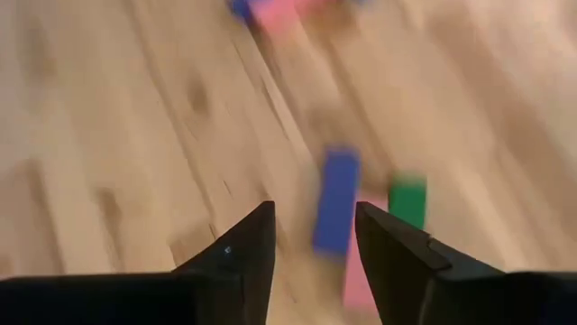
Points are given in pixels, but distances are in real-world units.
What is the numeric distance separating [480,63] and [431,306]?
0.233 m

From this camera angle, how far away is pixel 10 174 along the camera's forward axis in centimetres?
26.0

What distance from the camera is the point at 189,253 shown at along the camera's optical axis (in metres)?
0.227

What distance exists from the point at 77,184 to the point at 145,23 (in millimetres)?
160

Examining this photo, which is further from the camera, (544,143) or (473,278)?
(544,143)

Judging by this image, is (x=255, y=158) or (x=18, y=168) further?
(x=18, y=168)

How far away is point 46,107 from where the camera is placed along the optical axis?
0.887ft

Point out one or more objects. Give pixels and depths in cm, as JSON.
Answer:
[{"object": "blue block", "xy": [335, 200], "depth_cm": 20.7}]

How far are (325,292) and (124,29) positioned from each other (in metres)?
0.295

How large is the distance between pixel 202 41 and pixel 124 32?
0.080m

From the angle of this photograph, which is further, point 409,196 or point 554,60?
point 554,60

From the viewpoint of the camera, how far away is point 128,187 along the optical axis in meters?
0.245

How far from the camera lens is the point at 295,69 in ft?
0.815

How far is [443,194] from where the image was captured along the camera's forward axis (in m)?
0.214

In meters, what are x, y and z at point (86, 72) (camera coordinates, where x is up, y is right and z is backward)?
(0.084, -0.196, -0.273)

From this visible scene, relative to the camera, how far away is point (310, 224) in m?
0.221

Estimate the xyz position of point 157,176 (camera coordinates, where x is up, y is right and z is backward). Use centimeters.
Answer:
(-1.1, -11.5, -24.3)

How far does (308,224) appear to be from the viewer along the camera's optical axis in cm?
22.1
